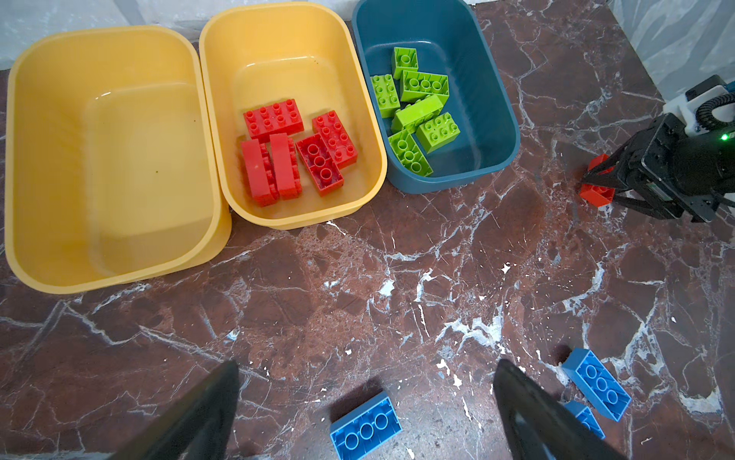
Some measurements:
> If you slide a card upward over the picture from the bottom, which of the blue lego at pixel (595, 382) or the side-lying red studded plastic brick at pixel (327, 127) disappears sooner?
the blue lego
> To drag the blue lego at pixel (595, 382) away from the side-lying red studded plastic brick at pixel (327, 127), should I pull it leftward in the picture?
no
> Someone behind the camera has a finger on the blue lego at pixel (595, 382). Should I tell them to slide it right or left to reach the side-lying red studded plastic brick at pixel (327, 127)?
left
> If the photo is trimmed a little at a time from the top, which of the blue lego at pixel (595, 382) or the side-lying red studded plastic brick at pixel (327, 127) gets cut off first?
the side-lying red studded plastic brick
